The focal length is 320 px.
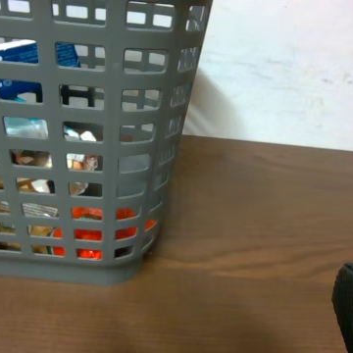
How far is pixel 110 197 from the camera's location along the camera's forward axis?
22.6 centimetres

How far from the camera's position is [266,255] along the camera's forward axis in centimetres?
36.0

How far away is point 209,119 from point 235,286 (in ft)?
1.18

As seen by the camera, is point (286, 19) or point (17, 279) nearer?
point (17, 279)

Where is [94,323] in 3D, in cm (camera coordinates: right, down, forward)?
(-6.9, 12.4, 26.5)

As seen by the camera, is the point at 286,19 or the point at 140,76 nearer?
the point at 140,76

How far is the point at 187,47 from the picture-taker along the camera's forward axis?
18.3cm

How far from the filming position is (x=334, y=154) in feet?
2.02

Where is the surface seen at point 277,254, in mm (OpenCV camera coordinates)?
(114, 88, 363)

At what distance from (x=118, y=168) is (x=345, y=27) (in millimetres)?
494

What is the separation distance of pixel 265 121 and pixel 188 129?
0.473 ft

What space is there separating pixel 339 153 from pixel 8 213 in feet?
1.93

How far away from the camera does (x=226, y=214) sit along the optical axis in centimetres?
41.6

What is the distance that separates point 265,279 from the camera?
1.076 feet

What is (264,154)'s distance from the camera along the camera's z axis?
0.58 metres

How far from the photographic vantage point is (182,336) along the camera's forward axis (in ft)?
0.87

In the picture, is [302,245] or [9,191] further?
[302,245]
